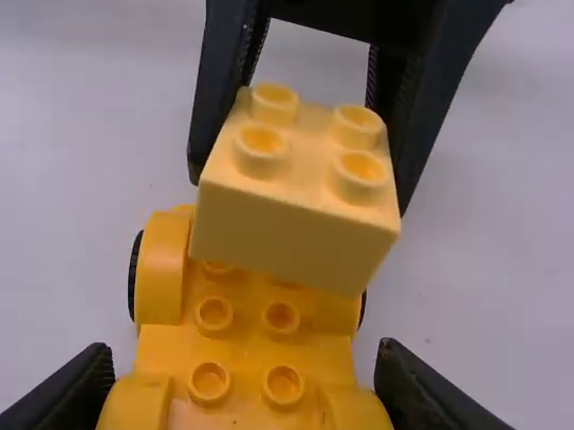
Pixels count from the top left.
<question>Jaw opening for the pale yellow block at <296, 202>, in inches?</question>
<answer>1.3 in</answer>
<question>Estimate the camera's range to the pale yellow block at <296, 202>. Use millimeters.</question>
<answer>67 mm</answer>
